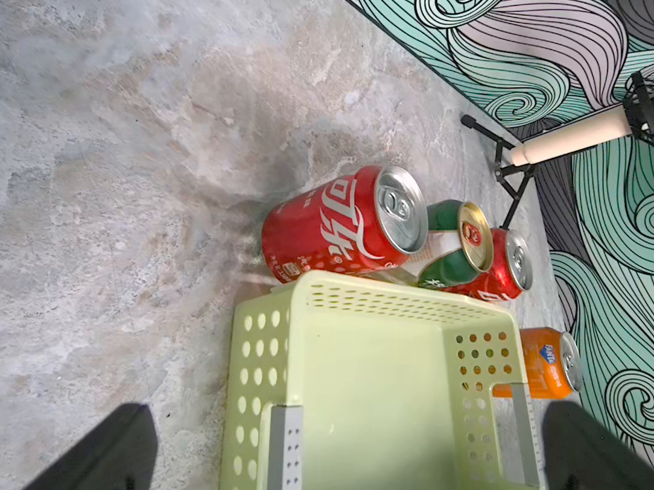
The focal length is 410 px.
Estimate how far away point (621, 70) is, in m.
0.720
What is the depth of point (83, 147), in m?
0.238
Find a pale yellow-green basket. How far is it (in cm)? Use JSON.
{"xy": [361, 455], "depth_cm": 32.3}
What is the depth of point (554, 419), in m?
0.090
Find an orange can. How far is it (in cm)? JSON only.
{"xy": [549, 347], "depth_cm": 40.1}
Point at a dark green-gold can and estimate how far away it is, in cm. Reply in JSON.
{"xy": [457, 254], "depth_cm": 30.9}
